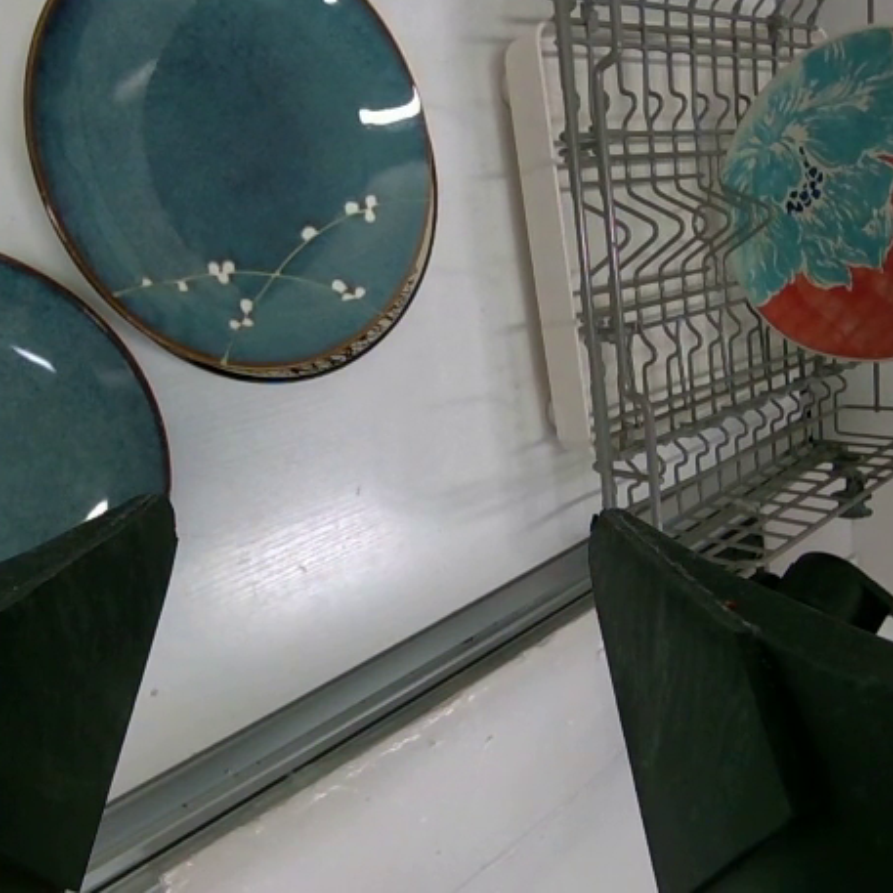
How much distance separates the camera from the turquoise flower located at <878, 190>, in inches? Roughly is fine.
20 in.

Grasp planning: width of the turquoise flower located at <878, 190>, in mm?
120 mm.

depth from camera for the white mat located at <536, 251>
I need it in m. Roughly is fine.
0.52 m.

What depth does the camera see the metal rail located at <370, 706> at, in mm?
499 mm.

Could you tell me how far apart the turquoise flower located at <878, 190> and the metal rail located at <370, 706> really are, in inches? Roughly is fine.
19 in.

